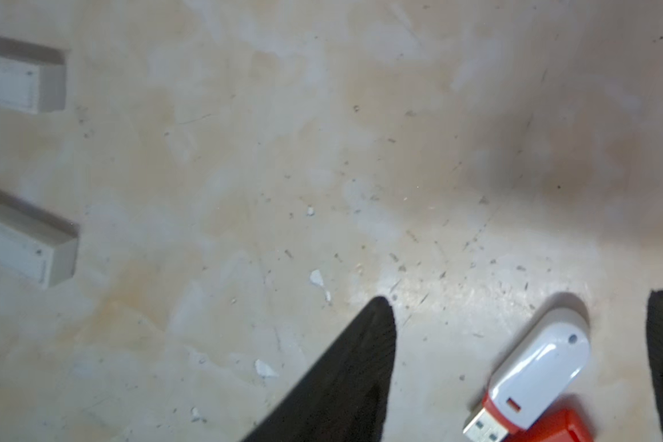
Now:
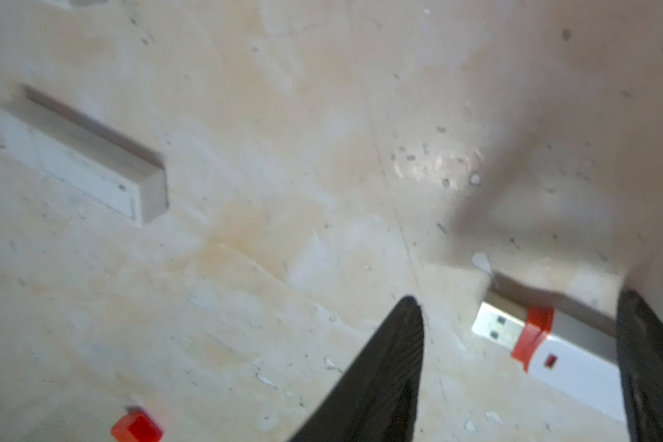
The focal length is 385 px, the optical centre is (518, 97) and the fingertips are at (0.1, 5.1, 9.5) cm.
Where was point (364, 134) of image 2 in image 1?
[237, 187]
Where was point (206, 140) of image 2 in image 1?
[118, 207]
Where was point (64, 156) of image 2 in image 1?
out of view
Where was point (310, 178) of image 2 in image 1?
[196, 227]
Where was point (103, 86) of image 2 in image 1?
[43, 172]
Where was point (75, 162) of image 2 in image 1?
[3, 235]
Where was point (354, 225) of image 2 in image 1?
[225, 262]
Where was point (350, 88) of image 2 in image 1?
[230, 155]
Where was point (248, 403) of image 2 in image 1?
out of view
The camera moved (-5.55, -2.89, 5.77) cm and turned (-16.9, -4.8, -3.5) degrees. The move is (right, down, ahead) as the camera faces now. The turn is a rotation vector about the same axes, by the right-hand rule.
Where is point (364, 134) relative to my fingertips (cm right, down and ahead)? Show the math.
Match in image 1: (237, 187)
Lens distortion: small
Corrected for the turn = (237, 187) rotated by (16.9, 4.8, 3.5) degrees = (287, 55)
Disparity in y = 55 - 134 = -79 px
Pixels from centre = 55 - 97 = -42 px
Depth = (focal length * move down - pixels from centre * move ahead) / disparity = (385 * (-2.89) - (-42) * 5.77) / (-79) = (-1112.65 - (-242.34)) / (-79) = -870.31 / (-79) = 11.0 cm
Right of the camera = (x - centre x) * depth / focal length = (364 - 518) * 11.0 / 385 = -4.4 cm
Down from the camera = (y - centre y) * depth / focal length = (134 - 97) * 11.0 / 385 = 1.1 cm
Offset = (right, down, depth) - fingertips = (-4.4, 1.1, 11.0) - (0.1, 5.1, 9.5) = (-4.5, -4.0, 1.5) cm
Between the fingers? no
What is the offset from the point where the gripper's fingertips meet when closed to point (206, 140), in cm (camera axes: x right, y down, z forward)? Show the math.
Match in image 1: (118, 207)
Lens distortion: small, but non-square pixels can throw off triangulation
Depth ~ 11.6 cm
Right of the camera = (x - centre x) * depth / focal length = (206 - 518) * 11.6 / 385 = -9.4 cm
Down from the camera = (y - centre y) * depth / focal length = (140 - 97) * 11.6 / 385 = 1.3 cm
Offset = (right, down, depth) - fingertips = (-9.4, 1.3, 11.6) - (0.1, 5.1, 9.5) = (-9.5, -3.8, 2.1) cm
Between the fingers? no
